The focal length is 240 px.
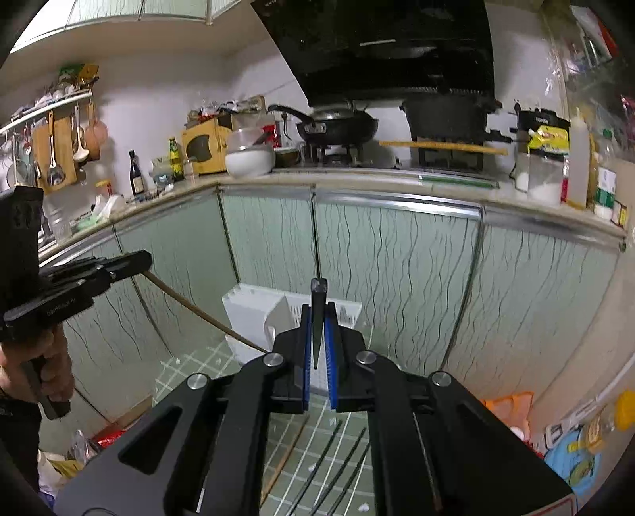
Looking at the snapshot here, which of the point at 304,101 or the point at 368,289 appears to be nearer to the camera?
the point at 368,289

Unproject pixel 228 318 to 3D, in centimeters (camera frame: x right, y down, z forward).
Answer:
(-41.0, 30.6, 106.9)

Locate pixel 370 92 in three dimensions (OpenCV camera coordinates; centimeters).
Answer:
(25.0, -72.4, 90.3)

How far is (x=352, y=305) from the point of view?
1.243ft

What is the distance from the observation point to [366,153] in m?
1.087

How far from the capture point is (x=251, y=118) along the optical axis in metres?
1.064

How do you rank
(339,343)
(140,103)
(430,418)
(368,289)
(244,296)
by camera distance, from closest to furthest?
(430,418) → (339,343) → (244,296) → (368,289) → (140,103)

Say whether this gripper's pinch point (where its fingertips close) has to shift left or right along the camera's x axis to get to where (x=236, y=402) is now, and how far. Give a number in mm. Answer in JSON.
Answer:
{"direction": "left", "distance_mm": 24}

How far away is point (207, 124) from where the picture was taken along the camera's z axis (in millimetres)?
1020

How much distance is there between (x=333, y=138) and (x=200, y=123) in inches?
30.96

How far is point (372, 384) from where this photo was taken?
0.232ft

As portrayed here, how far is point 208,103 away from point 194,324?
1140 mm

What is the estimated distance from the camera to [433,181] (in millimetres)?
508

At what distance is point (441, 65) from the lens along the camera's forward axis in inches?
24.38

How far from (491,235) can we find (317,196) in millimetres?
459

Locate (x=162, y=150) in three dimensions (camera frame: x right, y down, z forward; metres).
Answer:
(-0.868, -0.588, 1.102)

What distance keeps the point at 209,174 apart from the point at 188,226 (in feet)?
1.537

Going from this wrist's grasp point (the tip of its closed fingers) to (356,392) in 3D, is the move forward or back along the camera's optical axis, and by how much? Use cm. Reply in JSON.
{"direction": "back", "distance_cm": 6.0}

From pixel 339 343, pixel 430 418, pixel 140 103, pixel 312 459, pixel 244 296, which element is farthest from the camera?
pixel 140 103

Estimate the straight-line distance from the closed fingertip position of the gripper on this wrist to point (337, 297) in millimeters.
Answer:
661

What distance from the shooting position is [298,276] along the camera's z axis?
0.840m

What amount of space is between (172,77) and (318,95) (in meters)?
0.916

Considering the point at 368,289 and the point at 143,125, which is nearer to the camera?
the point at 368,289

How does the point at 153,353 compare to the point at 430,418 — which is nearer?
the point at 430,418

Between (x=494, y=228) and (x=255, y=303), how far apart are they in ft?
1.649

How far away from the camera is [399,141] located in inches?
25.03

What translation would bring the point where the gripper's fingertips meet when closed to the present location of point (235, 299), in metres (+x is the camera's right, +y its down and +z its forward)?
(-0.142, 0.045, 0.281)
